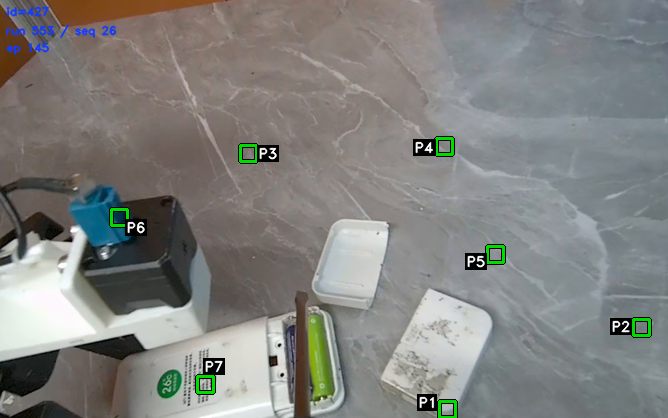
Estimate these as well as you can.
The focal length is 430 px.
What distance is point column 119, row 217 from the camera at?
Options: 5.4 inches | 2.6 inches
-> 5.4 inches
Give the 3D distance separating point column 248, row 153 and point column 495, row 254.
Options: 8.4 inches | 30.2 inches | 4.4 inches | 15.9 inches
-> 8.4 inches
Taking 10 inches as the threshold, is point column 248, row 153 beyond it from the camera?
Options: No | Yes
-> Yes
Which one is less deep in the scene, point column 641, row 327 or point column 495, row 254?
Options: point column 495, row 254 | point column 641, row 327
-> point column 641, row 327
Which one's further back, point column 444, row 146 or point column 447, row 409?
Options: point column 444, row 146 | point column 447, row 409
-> point column 444, row 146
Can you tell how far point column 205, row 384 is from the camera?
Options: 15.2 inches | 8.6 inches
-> 8.6 inches
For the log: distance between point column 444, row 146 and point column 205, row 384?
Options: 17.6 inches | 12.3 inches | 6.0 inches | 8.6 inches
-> 8.6 inches
